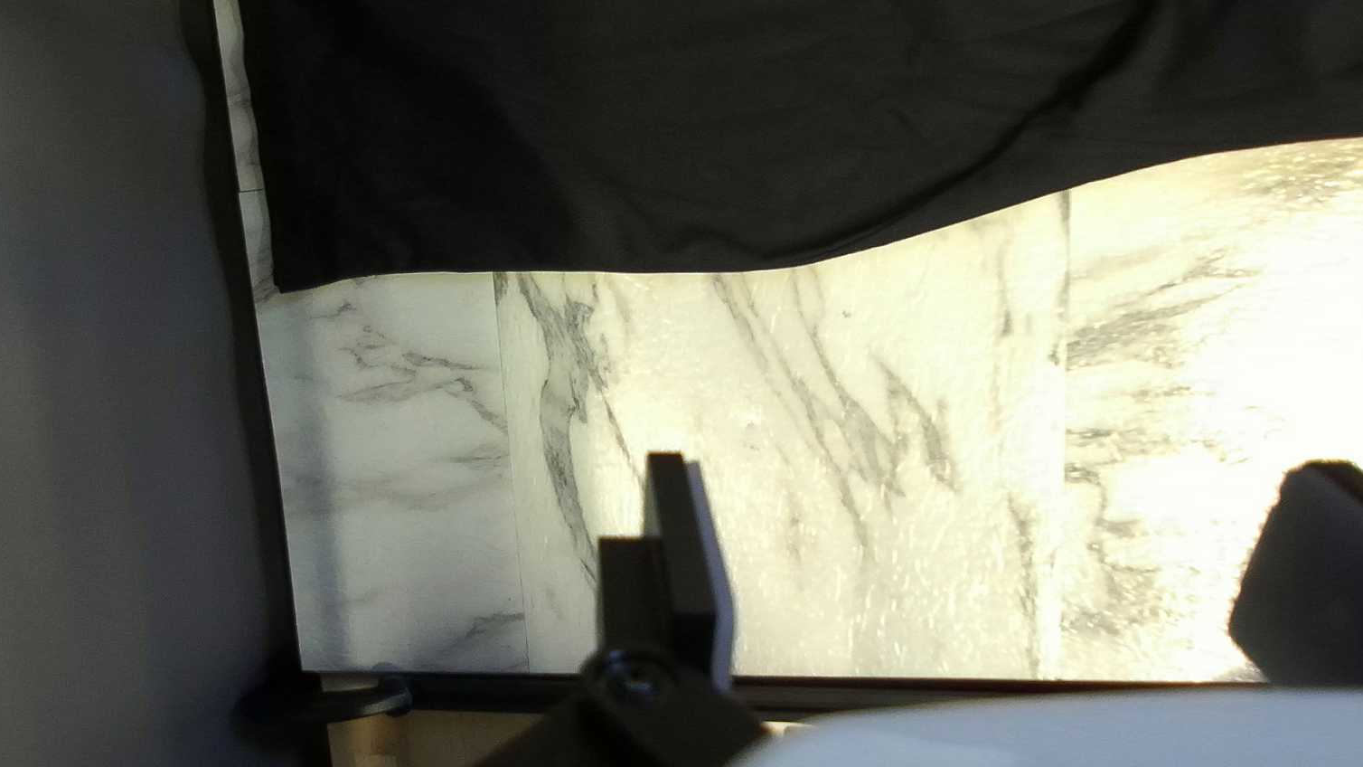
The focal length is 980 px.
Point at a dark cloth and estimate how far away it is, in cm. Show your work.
Location: (543, 126)
Opposite edges: (262, 137), (1326, 137)
Apparent size = 1326 - 262 = 1064 px
Actual size ~ 55.4 cm
Depth = focal length * actual size / apparent size = 980 * 55.4 / 1064 = 51.0 cm
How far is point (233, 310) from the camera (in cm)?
60.9
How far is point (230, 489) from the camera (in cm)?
62.0
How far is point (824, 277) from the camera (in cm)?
52.7
